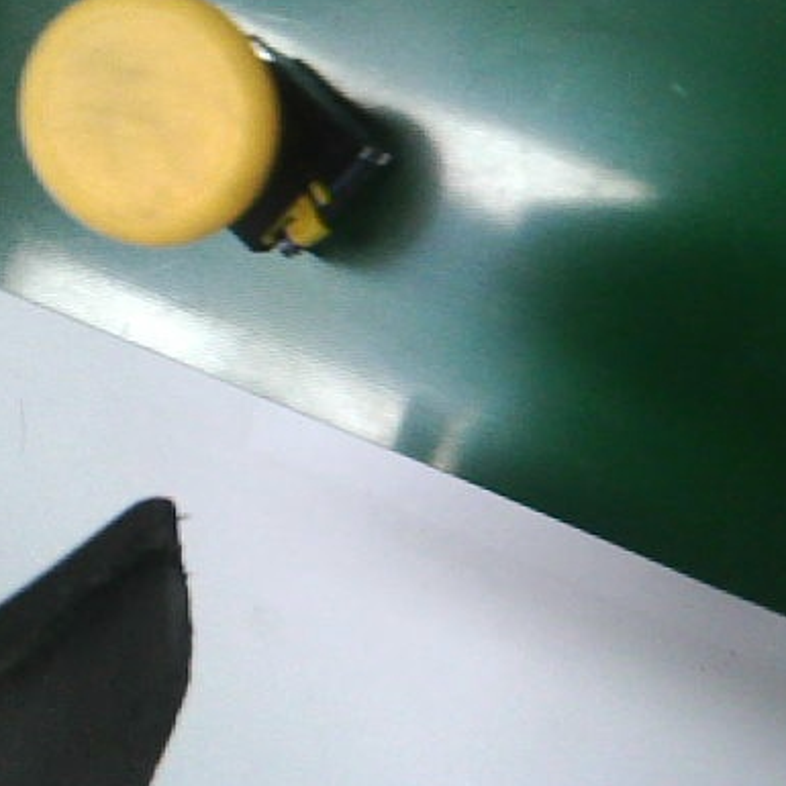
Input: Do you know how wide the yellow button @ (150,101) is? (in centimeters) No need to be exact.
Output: roughly 4 centimeters
